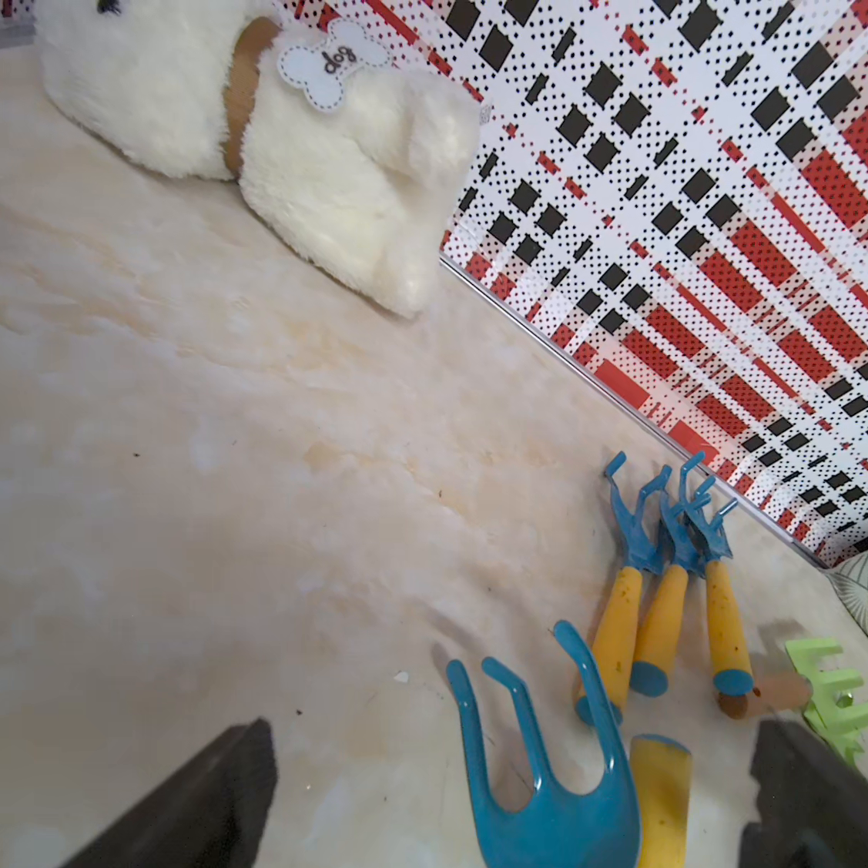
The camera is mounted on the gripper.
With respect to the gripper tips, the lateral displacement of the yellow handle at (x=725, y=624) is 15.4 cm right.
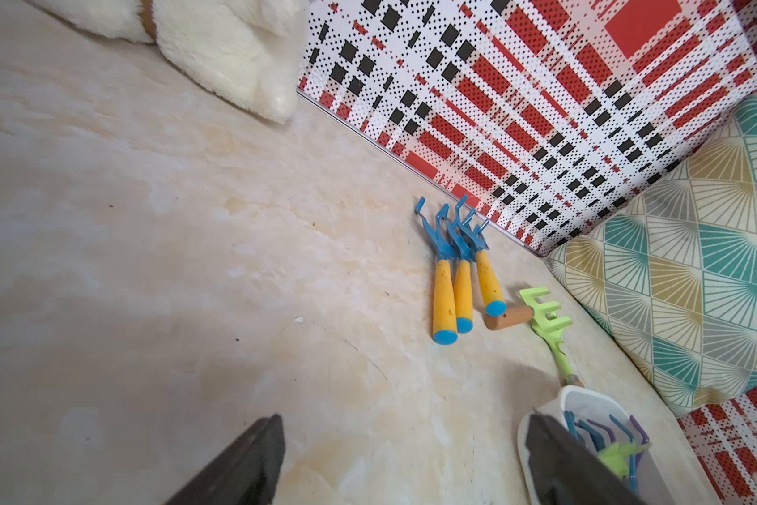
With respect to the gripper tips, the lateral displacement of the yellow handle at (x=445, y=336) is 4.3 cm right.
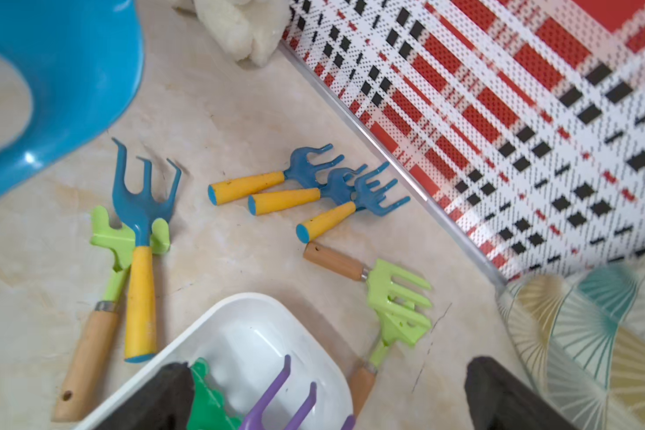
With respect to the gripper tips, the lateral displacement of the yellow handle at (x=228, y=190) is 12.8 cm left.
